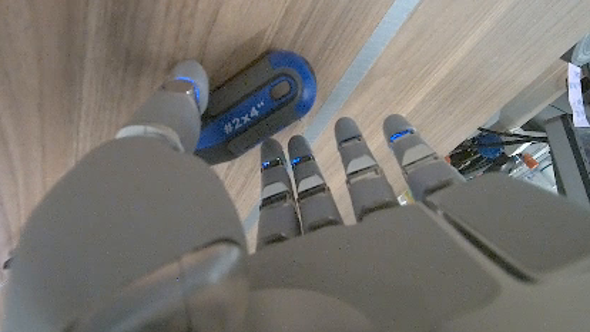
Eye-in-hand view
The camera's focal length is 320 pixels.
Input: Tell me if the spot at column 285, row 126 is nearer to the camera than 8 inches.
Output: yes
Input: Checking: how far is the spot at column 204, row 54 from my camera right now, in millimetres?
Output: Roughly 142 millimetres from the viewpoint.
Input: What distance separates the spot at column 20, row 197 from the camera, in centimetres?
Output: I'd say 15.1 centimetres.
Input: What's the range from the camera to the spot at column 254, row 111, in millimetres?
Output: That's 146 millimetres.
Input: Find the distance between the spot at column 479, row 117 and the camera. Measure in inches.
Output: 15.1 inches from the camera.
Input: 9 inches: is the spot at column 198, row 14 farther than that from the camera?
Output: no
